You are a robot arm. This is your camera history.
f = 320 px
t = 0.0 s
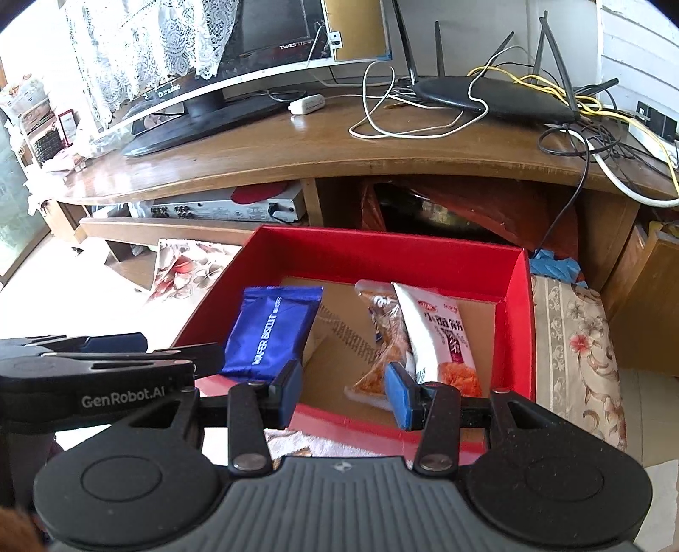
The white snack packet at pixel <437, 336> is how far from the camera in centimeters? 23.5
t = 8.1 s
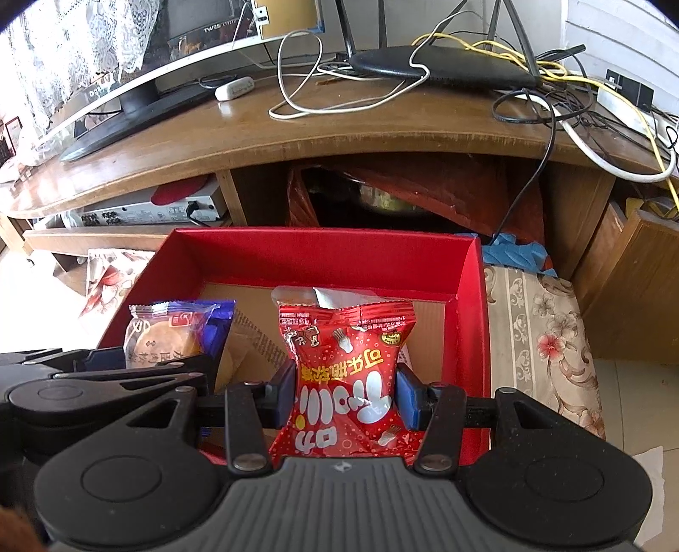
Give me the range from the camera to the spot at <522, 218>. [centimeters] 36.2
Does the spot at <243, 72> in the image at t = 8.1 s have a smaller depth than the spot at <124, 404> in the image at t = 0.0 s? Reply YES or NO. NO.
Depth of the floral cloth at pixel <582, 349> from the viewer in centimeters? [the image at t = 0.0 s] 23.7
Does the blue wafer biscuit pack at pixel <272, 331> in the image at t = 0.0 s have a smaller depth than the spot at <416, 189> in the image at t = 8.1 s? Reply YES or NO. YES.
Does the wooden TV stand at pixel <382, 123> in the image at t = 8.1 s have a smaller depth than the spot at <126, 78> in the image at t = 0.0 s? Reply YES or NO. YES.
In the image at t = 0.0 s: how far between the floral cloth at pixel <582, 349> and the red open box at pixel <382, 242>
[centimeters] 22.7
